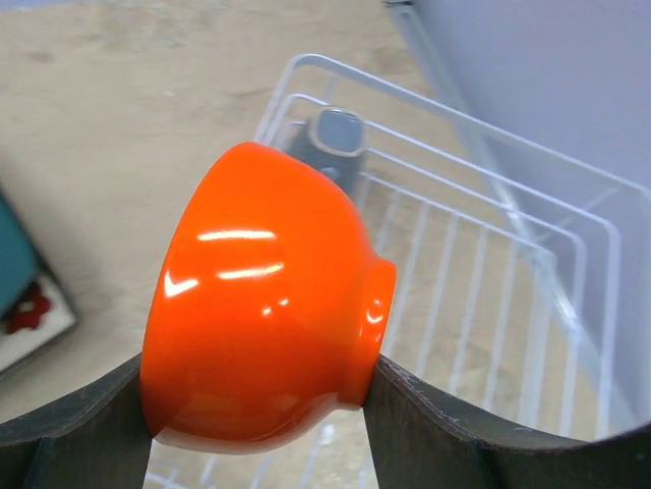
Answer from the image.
The width of the orange bowl located at 277,287 is 6.4 cm.
The depth of the orange bowl located at 277,287 is 11.1 cm.
